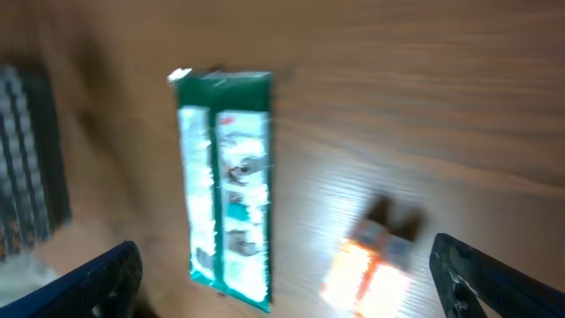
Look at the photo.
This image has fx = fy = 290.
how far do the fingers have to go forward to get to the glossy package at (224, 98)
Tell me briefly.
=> 261 millimetres more.
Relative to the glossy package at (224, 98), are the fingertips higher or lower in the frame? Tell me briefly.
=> The fingertips are lower in the frame.
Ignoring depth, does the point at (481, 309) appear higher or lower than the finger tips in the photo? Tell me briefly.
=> In the photo, the point at (481, 309) appears lower than the finger tips.
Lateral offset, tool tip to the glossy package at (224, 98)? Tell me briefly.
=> That's 66 millimetres to the left.
